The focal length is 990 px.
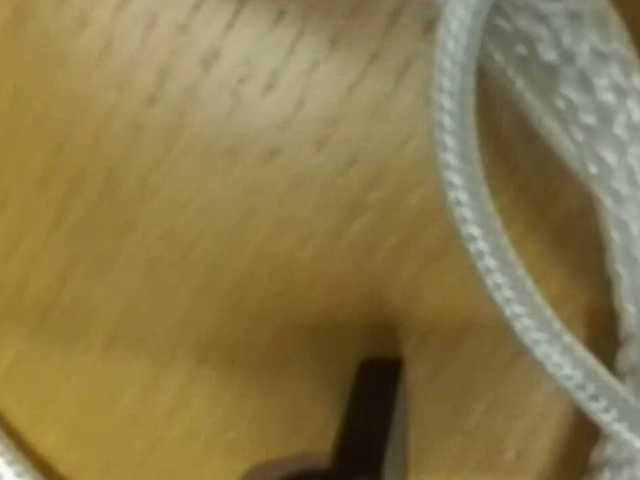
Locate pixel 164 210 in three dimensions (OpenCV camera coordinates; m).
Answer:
(-0.023, -0.004, 0.157)

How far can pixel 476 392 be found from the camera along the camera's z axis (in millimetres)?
158

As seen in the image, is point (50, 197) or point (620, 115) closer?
point (620, 115)

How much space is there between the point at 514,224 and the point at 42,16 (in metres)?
0.074

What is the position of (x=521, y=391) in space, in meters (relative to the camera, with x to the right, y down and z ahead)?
(0.032, 0.024, 0.157)

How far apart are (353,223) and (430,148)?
0.66 inches

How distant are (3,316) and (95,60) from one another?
44 mm

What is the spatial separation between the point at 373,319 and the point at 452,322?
0.012 m

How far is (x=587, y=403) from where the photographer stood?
147 mm

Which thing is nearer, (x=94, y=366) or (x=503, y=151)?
(x=503, y=151)

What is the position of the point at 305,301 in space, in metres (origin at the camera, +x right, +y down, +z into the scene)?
(-0.002, 0.010, 0.158)

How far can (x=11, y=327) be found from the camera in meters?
0.166

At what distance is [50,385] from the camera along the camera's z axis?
0.168 meters

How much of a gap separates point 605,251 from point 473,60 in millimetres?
37

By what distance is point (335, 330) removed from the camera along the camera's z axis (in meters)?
0.158

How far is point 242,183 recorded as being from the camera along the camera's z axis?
15.4 centimetres

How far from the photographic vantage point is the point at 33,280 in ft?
0.537

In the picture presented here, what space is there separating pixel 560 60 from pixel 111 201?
0.232 feet

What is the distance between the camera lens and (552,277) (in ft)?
0.494

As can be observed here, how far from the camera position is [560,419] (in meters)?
0.157
